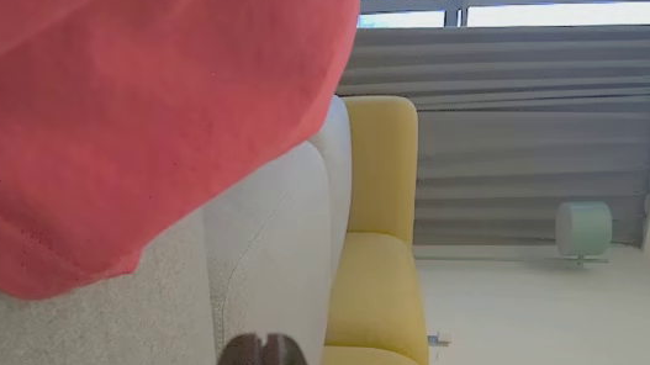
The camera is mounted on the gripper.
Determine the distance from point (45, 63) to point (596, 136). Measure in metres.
about 3.911 m
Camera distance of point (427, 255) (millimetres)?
about 3640 mm
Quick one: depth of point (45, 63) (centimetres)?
about 11.9 cm
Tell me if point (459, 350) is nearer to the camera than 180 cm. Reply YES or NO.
NO
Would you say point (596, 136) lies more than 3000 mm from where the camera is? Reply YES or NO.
YES
